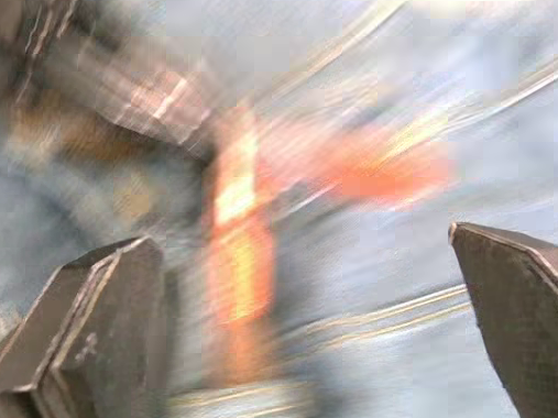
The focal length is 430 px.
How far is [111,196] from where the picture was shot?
21.6 cm

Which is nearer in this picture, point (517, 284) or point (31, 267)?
point (517, 284)

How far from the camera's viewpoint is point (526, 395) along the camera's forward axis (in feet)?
0.255

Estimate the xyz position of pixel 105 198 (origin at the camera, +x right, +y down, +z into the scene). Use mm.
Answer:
(-86, -5, 216)

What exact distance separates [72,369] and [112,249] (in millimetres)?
27

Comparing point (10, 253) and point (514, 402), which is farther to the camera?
point (10, 253)

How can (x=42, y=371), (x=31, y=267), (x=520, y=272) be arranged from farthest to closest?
1. (x=31, y=267)
2. (x=520, y=272)
3. (x=42, y=371)

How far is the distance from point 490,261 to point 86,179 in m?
0.191

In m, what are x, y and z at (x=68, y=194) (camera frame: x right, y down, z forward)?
(-0.104, -0.007, 0.216)

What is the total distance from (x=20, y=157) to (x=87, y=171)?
35mm

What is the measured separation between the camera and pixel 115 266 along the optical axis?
0.076m

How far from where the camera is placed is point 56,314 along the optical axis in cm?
6.5

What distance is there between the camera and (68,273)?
2.90 inches

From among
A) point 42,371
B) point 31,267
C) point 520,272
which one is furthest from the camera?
point 31,267

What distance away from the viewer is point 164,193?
0.712 feet

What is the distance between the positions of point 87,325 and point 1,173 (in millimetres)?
193

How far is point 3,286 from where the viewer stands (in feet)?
0.653

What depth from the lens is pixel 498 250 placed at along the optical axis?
8.6 cm

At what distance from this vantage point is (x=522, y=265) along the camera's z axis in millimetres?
78

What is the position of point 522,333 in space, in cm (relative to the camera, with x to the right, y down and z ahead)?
(4.4, 2.3, 7.8)
